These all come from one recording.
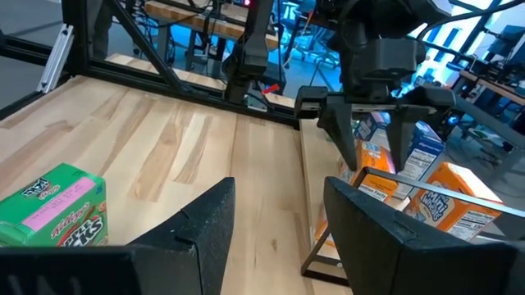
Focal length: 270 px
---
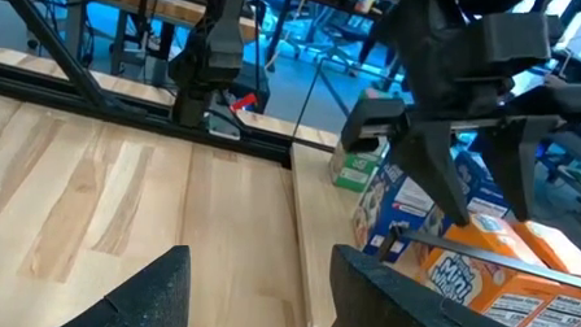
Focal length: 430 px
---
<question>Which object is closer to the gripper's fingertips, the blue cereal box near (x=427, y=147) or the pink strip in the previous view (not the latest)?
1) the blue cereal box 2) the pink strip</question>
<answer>2</answer>
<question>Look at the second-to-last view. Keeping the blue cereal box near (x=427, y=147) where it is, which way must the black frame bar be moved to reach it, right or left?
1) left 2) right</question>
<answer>2</answer>
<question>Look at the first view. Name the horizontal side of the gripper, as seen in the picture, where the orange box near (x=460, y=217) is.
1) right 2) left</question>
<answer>1</answer>
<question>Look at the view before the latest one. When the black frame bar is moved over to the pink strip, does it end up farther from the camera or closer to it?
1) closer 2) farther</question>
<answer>1</answer>
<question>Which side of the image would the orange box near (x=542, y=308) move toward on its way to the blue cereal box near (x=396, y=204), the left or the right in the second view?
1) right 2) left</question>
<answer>2</answer>
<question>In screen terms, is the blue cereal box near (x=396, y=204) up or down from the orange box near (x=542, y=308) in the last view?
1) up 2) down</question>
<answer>1</answer>
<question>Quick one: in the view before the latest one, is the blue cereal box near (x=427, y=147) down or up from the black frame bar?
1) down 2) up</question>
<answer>2</answer>
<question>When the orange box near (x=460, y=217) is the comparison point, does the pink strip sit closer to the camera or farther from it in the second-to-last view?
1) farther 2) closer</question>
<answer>2</answer>
